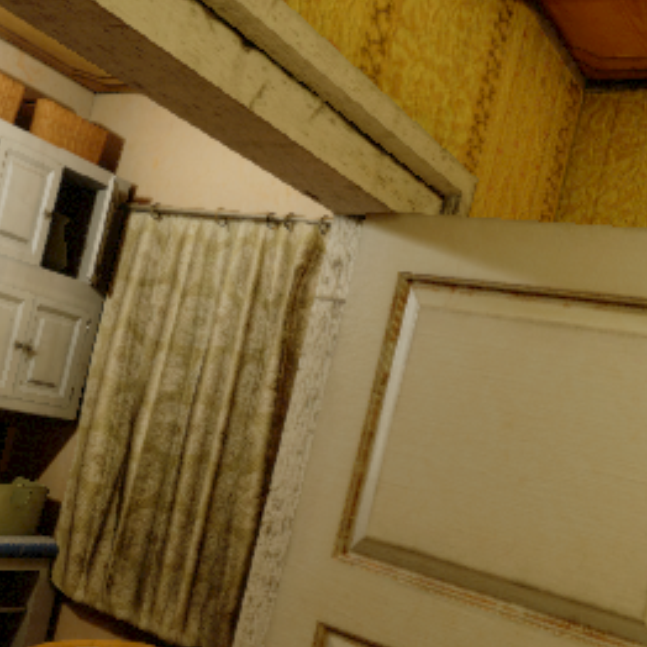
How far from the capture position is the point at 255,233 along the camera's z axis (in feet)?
11.1

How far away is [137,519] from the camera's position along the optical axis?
133 inches

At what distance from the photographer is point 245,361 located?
3.26 meters

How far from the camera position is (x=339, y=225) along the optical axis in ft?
6.96

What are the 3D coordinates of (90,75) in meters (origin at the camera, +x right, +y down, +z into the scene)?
(-1.01, -1.09, 4.25)

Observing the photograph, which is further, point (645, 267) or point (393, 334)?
point (393, 334)

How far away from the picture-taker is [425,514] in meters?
1.71

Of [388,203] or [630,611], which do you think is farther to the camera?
[388,203]

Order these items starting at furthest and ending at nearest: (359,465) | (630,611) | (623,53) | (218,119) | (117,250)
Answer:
(117,250)
(623,53)
(359,465)
(218,119)
(630,611)

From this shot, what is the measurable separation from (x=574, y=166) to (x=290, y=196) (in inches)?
49.0

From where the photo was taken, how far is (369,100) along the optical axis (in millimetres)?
1794

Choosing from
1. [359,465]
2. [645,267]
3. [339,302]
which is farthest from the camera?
[339,302]

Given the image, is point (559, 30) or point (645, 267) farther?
point (559, 30)

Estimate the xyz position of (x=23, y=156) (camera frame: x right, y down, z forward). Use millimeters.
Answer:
(-1150, -623, 3705)

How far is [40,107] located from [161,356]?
1.20 m

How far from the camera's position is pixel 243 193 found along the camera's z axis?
3653 millimetres

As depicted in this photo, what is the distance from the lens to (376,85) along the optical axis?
1926 millimetres

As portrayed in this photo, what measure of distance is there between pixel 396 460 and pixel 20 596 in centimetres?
259

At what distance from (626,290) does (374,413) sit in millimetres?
658

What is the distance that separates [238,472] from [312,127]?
5.53 ft

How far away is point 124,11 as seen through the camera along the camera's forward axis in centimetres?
142

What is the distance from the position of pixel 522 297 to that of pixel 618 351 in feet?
0.90

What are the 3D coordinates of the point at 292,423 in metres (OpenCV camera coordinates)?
(-0.07, 0.26, 2.06)
